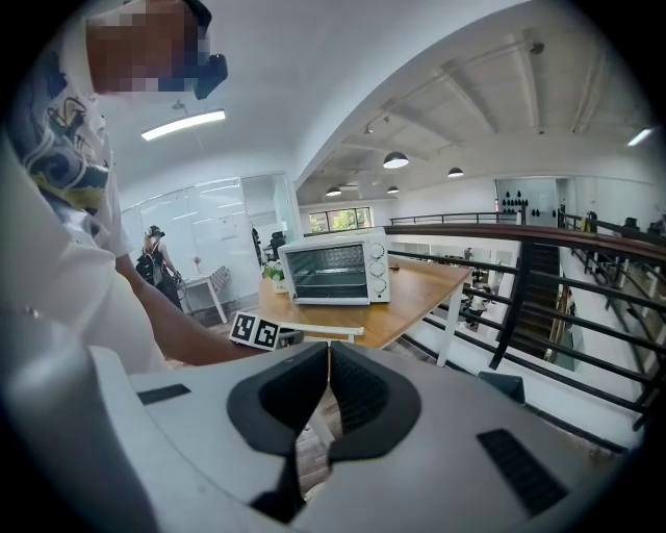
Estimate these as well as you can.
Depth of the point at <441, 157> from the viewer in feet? 12.9 feet
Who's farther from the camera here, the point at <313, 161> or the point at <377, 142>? the point at <377, 142>
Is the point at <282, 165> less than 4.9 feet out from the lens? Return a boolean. false
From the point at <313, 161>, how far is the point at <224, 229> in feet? 7.3 feet
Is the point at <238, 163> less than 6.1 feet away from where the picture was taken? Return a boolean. false
